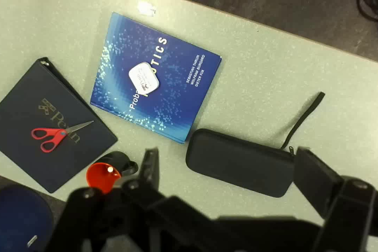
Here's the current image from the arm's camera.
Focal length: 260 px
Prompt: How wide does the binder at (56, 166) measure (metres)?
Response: About 0.260 metres.

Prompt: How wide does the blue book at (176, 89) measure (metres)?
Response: About 0.236 metres.

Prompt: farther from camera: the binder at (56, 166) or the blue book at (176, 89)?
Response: The binder is further.

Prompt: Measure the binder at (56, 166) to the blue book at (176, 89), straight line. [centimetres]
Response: It's about 41.0 centimetres.

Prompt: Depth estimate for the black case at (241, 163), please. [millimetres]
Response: The black case at (241, 163) sits about 549 millimetres away.

